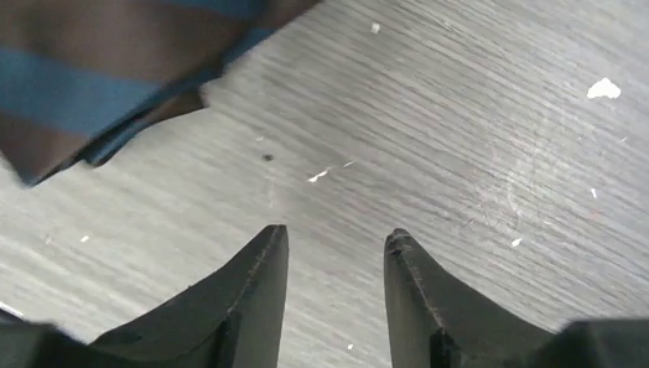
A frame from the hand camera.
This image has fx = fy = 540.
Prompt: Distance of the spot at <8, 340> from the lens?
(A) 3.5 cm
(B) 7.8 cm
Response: (A) 3.5 cm

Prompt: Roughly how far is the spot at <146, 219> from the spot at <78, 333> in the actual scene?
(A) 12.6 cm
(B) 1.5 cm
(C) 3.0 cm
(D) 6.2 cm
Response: (D) 6.2 cm

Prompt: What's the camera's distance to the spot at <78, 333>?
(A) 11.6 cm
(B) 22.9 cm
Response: (B) 22.9 cm

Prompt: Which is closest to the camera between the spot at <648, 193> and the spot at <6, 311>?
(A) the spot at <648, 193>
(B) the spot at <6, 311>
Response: (A) the spot at <648, 193>

